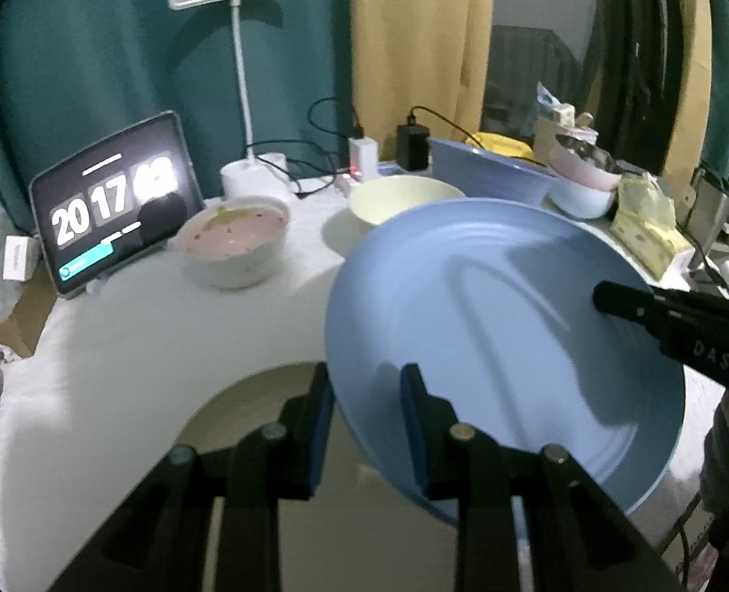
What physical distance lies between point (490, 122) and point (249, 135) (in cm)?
67.1

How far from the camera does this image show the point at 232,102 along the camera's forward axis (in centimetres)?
33.4

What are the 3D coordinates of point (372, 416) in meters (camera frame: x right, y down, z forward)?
(0.003, 0.043, 0.106)

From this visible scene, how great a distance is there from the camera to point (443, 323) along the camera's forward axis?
0.150m

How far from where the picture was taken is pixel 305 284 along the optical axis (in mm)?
299

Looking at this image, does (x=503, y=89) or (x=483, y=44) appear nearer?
(x=483, y=44)

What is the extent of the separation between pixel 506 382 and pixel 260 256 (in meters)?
0.218

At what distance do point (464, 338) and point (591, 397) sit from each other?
75 mm

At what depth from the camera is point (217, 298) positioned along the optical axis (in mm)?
285

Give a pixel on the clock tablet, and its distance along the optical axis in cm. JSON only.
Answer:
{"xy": [114, 207], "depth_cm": 29.4}

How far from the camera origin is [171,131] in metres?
0.320

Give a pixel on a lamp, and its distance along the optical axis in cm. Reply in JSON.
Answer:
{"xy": [241, 70], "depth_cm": 28.7}

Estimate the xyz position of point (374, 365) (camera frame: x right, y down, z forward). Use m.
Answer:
(0.004, 0.028, 0.125)

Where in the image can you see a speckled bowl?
[236,245]

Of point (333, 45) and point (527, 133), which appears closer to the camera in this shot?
point (333, 45)

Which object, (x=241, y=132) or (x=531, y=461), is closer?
(x=531, y=461)

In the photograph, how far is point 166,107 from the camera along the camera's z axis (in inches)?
12.54

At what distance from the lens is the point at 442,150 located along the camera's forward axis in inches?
11.65

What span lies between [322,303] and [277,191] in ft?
0.667

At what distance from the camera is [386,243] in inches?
6.54
